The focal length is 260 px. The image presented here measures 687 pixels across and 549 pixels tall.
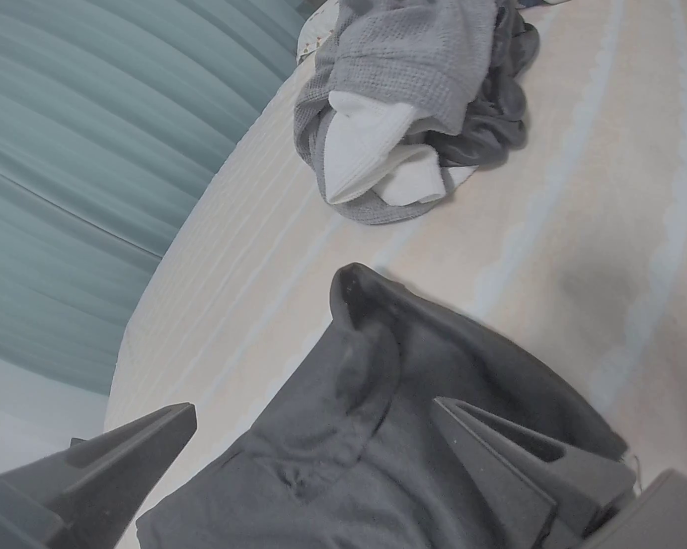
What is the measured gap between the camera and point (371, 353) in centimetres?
14.1

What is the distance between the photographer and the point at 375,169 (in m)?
0.162

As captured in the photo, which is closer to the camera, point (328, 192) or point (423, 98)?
point (423, 98)

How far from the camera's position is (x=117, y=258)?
1.158 meters

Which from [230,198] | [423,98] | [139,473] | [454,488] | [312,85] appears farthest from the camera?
[230,198]

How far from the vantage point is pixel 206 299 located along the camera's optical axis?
39.3 cm

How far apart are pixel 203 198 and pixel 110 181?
2.235ft

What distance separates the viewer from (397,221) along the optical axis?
7.89 inches

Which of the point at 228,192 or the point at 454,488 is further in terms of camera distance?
the point at 228,192

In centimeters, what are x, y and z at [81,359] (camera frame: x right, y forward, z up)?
(-202.1, 132.7, -67.3)

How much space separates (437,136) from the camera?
0.505ft

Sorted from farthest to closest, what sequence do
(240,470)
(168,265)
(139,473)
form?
(168,265), (240,470), (139,473)

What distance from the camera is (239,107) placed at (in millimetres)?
1082

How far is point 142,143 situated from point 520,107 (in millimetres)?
1454

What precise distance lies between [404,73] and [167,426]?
0.183 meters

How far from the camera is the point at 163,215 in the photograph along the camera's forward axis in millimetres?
1186

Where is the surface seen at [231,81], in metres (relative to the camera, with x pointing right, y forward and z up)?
(-0.513, 0.993, 0.947)

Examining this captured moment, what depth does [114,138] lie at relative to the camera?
2.813ft

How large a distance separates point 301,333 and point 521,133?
0.228m

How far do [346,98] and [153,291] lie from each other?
3.349ft

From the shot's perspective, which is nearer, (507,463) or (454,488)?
(507,463)

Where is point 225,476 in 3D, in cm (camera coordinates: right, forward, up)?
(-10.3, 18.4, -18.9)
